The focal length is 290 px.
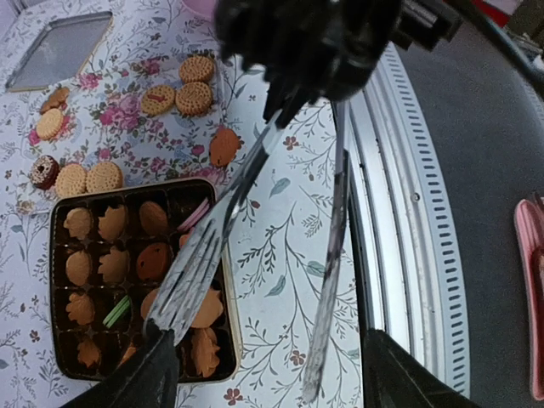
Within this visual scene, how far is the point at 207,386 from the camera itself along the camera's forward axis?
24.5 cm

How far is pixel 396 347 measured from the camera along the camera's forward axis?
7.6cm

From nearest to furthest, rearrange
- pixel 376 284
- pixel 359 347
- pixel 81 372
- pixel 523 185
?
pixel 81 372 → pixel 359 347 → pixel 376 284 → pixel 523 185

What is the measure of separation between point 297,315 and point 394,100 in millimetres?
307

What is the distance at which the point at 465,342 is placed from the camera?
263 mm

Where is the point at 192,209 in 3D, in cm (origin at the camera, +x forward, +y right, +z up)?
(26.8, -7.3, -0.9)

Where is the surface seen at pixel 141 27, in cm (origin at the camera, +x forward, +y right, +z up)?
(39.9, -21.7, 29.2)

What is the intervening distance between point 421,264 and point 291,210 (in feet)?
0.532

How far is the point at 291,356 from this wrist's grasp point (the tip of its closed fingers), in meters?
0.197

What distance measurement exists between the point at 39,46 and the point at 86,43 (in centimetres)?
13.6

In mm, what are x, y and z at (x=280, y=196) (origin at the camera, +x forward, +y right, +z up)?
(313, 11, 3)

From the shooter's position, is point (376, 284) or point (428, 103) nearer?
point (376, 284)

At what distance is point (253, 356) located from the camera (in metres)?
0.259

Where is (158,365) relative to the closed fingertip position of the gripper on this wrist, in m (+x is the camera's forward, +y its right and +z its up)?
(-0.015, -0.036, -0.001)

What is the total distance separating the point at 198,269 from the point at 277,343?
198mm

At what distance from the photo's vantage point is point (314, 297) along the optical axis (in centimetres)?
28.0

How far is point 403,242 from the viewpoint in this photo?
301mm

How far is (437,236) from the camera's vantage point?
30.5cm

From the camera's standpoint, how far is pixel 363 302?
280 millimetres

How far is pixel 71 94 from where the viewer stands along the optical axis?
0.347 metres

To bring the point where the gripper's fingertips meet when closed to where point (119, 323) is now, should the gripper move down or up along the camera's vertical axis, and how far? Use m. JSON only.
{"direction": "down", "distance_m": 0.059}

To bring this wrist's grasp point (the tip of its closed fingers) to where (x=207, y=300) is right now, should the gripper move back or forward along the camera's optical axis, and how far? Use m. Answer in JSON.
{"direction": "forward", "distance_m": 0.132}

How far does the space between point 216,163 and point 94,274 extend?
0.558 feet

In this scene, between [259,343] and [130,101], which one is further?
[130,101]

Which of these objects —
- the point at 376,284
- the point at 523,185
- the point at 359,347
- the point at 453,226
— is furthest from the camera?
the point at 523,185

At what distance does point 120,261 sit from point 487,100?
23.02 inches

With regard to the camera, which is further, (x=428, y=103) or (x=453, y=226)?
(x=428, y=103)
